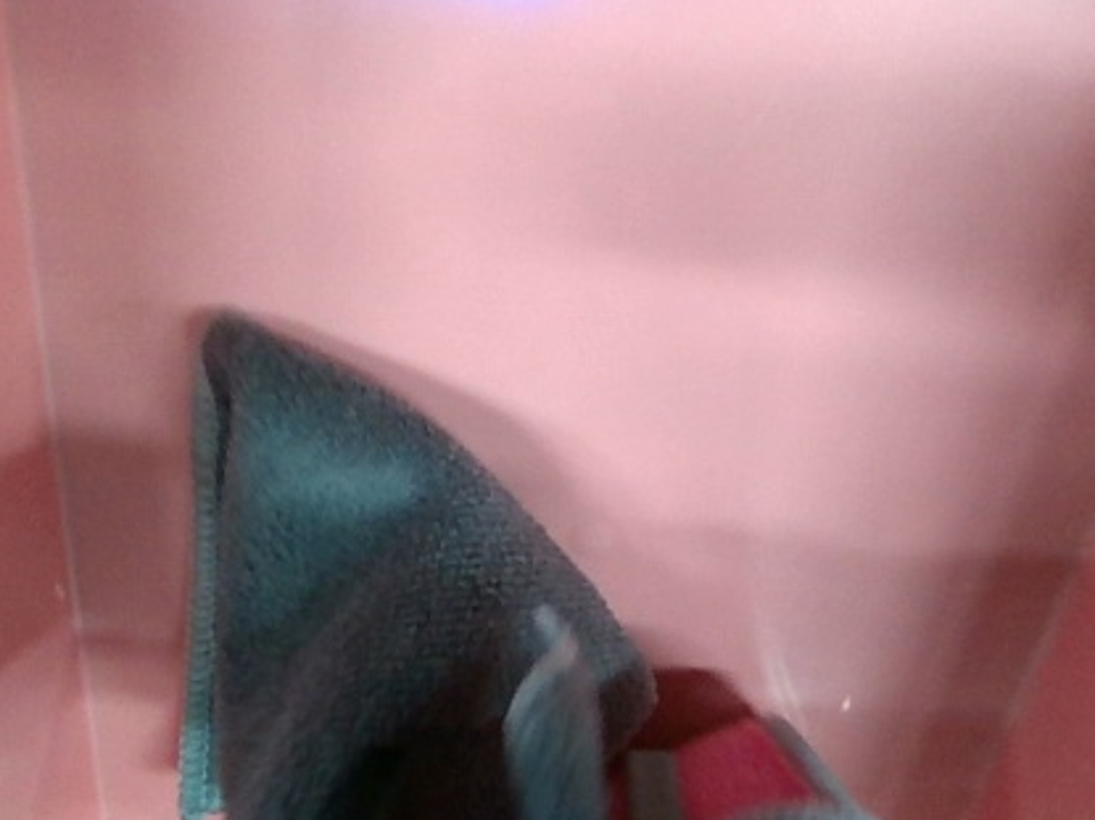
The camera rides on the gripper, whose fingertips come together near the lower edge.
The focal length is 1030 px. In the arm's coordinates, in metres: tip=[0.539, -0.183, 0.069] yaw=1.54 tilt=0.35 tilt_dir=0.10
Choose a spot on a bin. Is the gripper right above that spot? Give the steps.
Bin: pixel (887, 206)
Going straight down, the gripper lands at: (524, 588)
Offset right in the image ≈ 0.069 m
Offset up in the image ≈ 0.082 m
Image right, in the arm's axes = (cos(yaw), sin(yaw)) = (cos(1.54), sin(1.54)) = (0.031, 1.000)
Image up, in the arm's axes = (-sin(yaw), cos(yaw)) = (-1.000, 0.031)
Move = offset right · image right + offset up · image up = 0.069 · (0.031, 1.000) + 0.082 · (-1.000, 0.031) = (-0.080, 0.072) m
Goal = tip + move = (0.539, -0.183) + (-0.080, 0.072) = (0.459, -0.111) m
Length of the move = √((-0.080)² + 0.072²) = 0.108 m
Lined up (within 0.02 m)? 0.108 ≥ 0.02, so no
